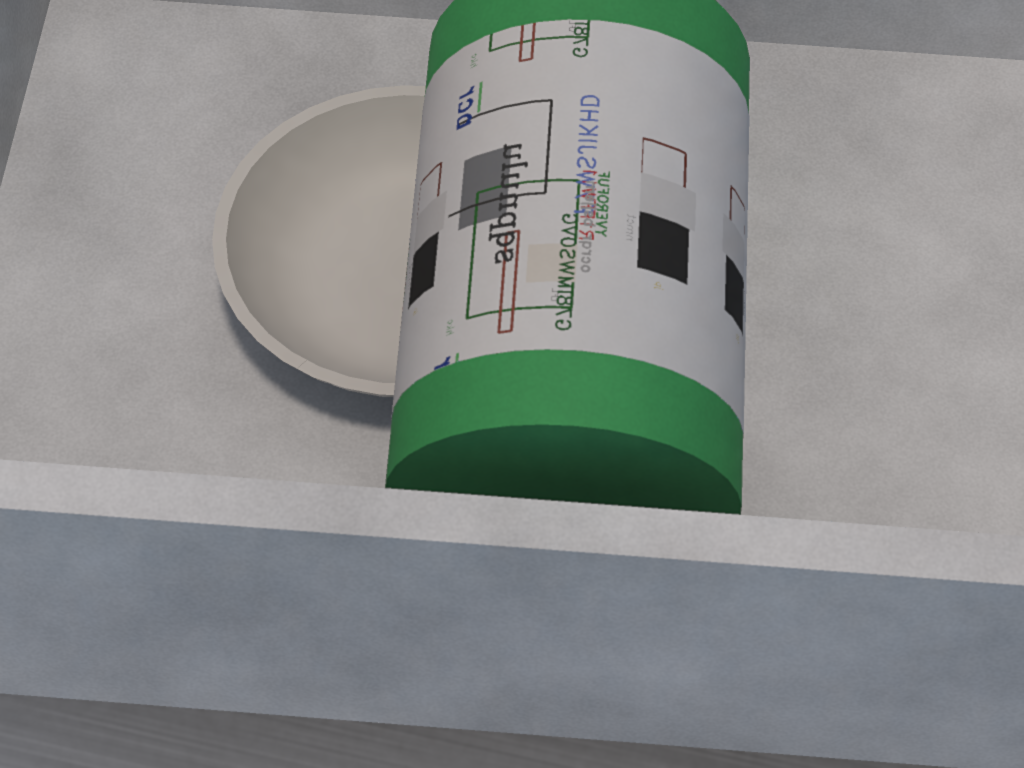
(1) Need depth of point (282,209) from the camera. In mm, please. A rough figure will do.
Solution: 500 millimeters
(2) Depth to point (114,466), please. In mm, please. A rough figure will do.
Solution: 471 millimeters
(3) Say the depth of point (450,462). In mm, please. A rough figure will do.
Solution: 400 millimeters
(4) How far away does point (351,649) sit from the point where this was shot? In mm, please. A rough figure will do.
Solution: 416 millimeters
